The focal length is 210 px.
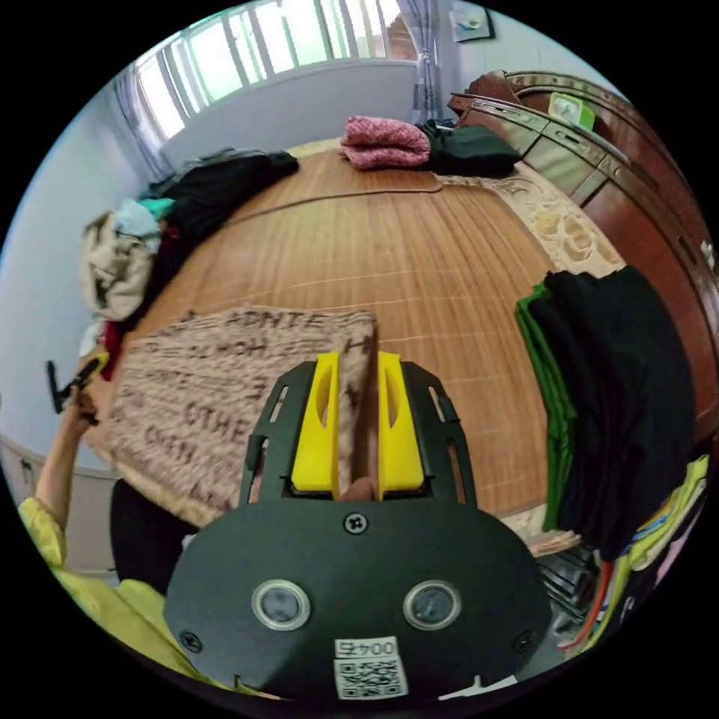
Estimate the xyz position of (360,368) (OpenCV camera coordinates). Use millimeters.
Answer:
(1, 1, 200)

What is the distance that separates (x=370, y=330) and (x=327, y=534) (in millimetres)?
200

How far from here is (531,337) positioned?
0.212 m

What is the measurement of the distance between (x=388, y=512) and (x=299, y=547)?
0.025m

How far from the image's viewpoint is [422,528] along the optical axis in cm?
4.3

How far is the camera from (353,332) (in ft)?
0.732

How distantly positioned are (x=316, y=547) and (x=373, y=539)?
1.4cm

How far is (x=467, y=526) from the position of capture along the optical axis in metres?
0.042

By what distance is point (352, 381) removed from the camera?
0.195m

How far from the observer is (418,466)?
0.212ft

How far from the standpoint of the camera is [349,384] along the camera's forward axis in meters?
0.195

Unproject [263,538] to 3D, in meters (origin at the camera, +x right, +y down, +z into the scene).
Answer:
(-0.025, 0.044, 0.040)

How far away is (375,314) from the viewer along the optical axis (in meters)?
0.256

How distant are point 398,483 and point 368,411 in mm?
144

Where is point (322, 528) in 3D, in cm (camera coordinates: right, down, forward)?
(-0.9, 4.1, 4.3)

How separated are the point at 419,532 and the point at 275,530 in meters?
0.037

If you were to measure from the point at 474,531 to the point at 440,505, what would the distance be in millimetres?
13

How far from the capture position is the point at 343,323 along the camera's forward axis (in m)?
0.236
